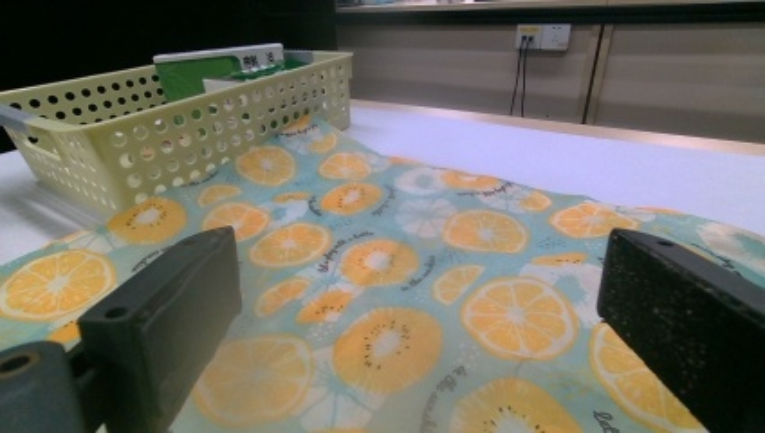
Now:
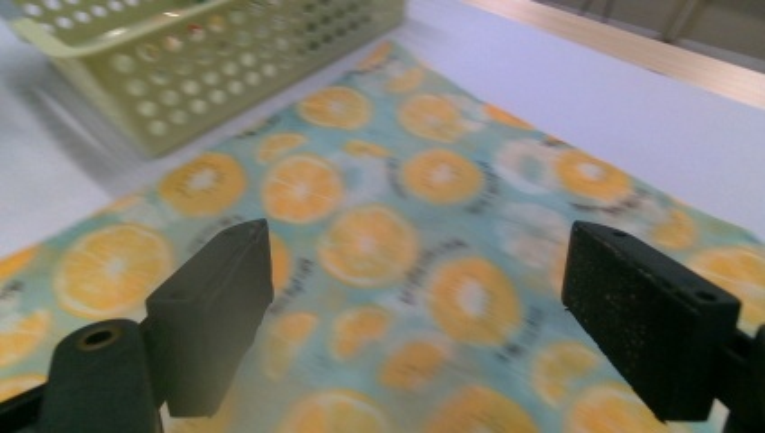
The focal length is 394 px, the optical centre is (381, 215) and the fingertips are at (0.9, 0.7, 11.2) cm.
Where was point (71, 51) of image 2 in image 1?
[79, 127]
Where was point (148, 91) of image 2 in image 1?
[135, 165]
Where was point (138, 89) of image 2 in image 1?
[127, 162]
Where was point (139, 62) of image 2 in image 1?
[132, 139]
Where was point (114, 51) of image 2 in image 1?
[114, 128]
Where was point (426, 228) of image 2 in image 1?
[339, 228]
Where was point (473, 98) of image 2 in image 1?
[379, 154]
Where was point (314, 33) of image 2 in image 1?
[275, 128]
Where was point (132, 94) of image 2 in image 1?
[121, 166]
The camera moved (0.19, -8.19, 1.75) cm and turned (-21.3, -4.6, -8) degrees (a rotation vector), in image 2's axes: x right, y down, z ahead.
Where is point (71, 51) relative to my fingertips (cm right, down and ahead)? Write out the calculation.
Same point in image 1: (79, 127)
Lens distortion: small
With the camera's turn undone = (79, 127) rotated by (21.3, 4.6, 8) degrees = (103, -86)
Disparity in y = -86 - 51 = -137 px
Pixels from centre = -86 - 215 = -301 px
Depth = (focal length · move down - pixels from centre · move ahead) / disparity = (394 · (-8.19) - (-301) · 1.75) / (-137) = (-3226.86 - (-526.75)) / (-137) = -2700.11 / (-137) = 19.7 cm
Right of the camera ≈ -15.7 cm
Down from the camera ≈ -8.3 cm
From the fingertips = (right, down, depth) - fingertips = (-15.7, -8.3, 19.7) - (0.9, 0.7, 11.2) = (-16.6, -9.0, 8.5) cm
Would the fingertips close on that exact spot? no
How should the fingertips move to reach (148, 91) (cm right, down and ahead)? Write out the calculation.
Same point in image 1: (135, 165)
Lens distortion: small
With the camera's turn undone = (135, 165) rotated by (21.3, 4.6, 8) degrees = (167, -29)
Disparity in y = -29 - 91 = -120 px
Pixels from centre = -29 - 215 = -244 px
Depth = (focal length · move down - pixels from centre · move ahead) / disparity = (394 · (-8.19) - (-244) · 1.75) / (-120) = (-3226.86 - (-427)) / (-120) = -2799.86 / (-120) = 23.3 cm
Right of the camera ≈ -13.9 cm
Down from the camera ≈ -7.5 cm
From the fingertips = (right, down, depth) - fingertips = (-13.9, -7.5, 23.3) - (0.9, 0.7, 11.2) = (-14.8, -8.2, 12.1) cm
Would the fingertips close on that exact spot? no
